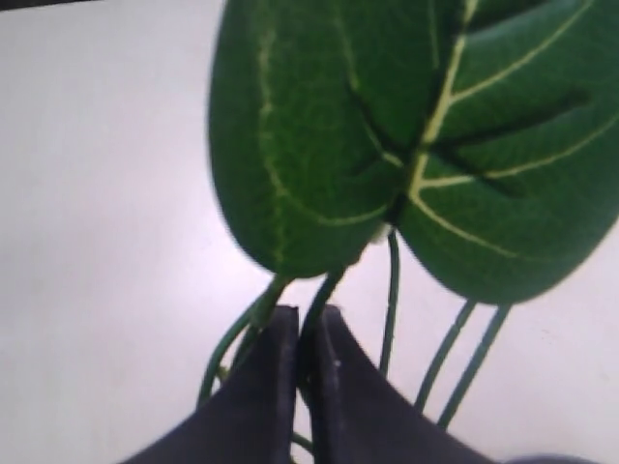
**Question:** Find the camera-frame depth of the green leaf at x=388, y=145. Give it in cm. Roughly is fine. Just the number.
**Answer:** 8

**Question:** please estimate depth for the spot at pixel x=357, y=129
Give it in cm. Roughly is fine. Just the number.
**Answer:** 8

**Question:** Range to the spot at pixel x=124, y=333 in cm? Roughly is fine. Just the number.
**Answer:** 36

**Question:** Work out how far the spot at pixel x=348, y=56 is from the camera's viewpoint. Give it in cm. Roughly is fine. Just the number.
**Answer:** 7

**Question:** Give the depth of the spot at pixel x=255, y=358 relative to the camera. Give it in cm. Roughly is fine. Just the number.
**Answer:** 9

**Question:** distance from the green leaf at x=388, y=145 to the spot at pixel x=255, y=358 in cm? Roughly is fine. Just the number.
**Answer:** 5

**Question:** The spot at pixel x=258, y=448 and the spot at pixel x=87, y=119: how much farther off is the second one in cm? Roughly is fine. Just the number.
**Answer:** 40

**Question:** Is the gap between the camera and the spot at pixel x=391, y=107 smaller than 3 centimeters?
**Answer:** no

